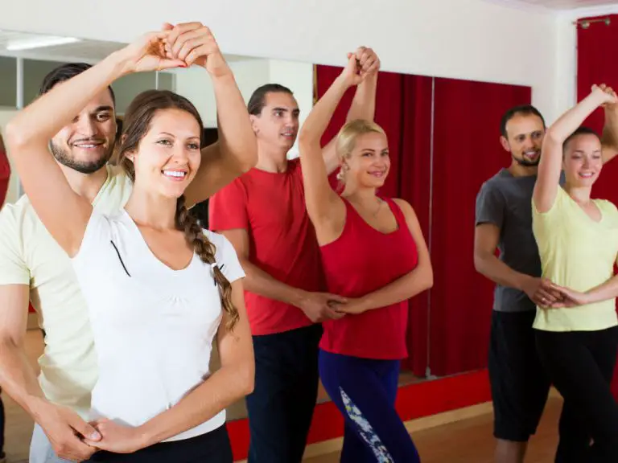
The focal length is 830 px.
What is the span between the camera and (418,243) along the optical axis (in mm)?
3064

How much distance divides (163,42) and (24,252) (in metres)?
0.60

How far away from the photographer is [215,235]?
186cm

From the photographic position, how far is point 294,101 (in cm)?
336

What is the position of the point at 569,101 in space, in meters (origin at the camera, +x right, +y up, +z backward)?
(1.71, 0.85, -5.45)

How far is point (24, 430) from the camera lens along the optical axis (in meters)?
3.22

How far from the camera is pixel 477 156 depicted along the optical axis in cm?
502

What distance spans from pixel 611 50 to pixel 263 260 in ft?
10.2

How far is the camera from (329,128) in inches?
164

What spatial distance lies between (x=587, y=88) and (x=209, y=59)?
4.05m

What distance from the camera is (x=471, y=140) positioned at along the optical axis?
4984 millimetres

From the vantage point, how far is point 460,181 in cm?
496

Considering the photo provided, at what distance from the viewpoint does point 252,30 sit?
153 inches

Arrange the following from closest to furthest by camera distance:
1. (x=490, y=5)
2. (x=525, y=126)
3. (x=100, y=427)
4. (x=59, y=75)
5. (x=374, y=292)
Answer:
(x=100, y=427) → (x=59, y=75) → (x=374, y=292) → (x=525, y=126) → (x=490, y=5)

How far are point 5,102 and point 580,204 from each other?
7.37 ft

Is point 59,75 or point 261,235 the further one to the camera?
point 261,235

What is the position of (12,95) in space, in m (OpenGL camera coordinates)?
(-1.09, 0.50, -3.04)

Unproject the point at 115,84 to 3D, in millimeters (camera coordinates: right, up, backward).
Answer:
(-792, 601, -3393)

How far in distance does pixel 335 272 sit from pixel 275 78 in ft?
4.42

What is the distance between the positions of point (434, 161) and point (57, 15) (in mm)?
2365

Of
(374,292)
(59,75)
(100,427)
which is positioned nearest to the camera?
(100,427)

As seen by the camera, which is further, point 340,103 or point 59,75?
point 340,103

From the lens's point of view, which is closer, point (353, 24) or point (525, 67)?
point (353, 24)
